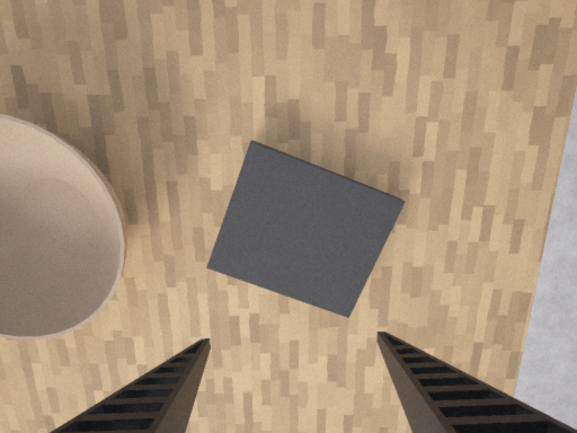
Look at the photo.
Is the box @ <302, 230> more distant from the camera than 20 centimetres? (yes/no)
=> Yes
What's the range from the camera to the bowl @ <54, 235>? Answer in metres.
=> 0.31
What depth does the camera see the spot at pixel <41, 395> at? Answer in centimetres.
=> 36
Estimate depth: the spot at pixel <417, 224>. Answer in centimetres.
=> 31
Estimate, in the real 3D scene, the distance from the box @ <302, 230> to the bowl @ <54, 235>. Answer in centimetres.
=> 24
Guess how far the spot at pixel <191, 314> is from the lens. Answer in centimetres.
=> 33
